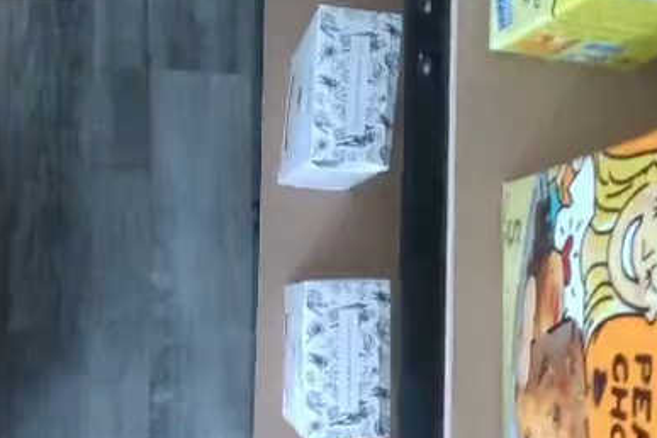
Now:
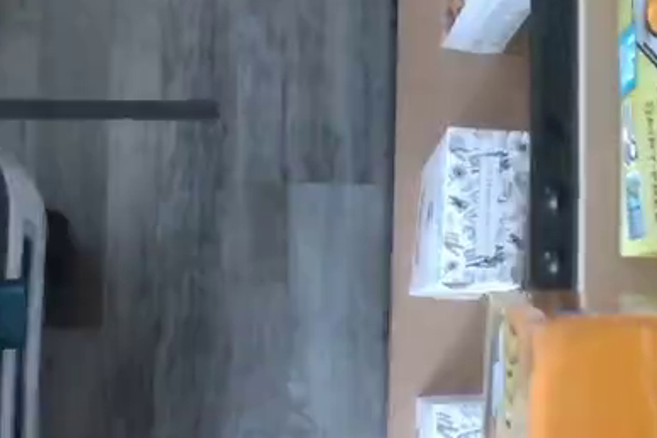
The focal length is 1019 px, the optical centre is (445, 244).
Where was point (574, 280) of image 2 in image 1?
[446, 76]
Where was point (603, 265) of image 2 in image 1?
[472, 62]
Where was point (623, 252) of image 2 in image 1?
[492, 44]
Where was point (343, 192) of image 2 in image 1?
[209, 81]
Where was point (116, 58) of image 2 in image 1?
out of view
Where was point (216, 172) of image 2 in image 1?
[73, 54]
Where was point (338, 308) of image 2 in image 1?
[205, 198]
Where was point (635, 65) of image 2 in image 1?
out of view
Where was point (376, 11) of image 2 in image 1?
out of view
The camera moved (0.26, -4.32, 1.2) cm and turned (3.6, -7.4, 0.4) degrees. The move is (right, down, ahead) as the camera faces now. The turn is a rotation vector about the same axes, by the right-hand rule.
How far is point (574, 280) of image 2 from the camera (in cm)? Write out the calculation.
Match in image 1: (446, 76)
Lens distortion: small
Without the rotation = (446, 76) rotated by (-3.6, 7.4, -0.4) degrees = (577, 140)
Disparity in y = 140 - 280 = -140 px
Pixels from centre = 140 - 244 = -104 px
Depth = (focal length * move down - pixels from centre * move ahead) / disparity = (1019 * (-4.32) - (-104) * 1.2) / (-140) = (-4402.08 - (-124.8)) / (-140) = -4277.28 / (-140) = 30.6 cm
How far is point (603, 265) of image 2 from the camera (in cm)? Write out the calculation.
Match in image 1: (472, 62)
Lens distortion: small
Without the rotation = (472, 62) rotated by (-3.6, 7.4, -0.4) degrees = (603, 125)
Disparity in y = 125 - 265 = -140 px
Pixels from centre = 125 - 244 = -119 px
Depth = (focal length * move down - pixels from centre * move ahead) / disparity = (1019 * (-4.32) - (-119) * 1.2) / (-140) = (-4402.08 - (-142.8)) / (-140) = -4259.28 / (-140) = 30.4 cm
